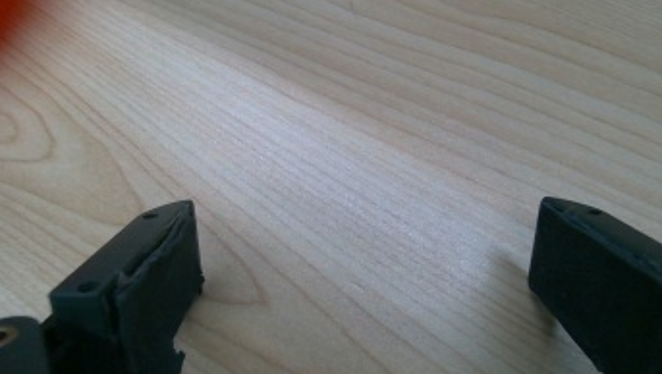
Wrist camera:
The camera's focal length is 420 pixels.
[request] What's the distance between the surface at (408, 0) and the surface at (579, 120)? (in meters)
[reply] 0.072m
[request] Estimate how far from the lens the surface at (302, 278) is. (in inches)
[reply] 4.1in
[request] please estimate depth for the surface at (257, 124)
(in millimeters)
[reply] 126mm
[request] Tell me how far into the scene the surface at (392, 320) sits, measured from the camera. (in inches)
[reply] 3.9in
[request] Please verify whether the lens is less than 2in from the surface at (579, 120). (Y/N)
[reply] N
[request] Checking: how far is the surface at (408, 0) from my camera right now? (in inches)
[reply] 6.0in
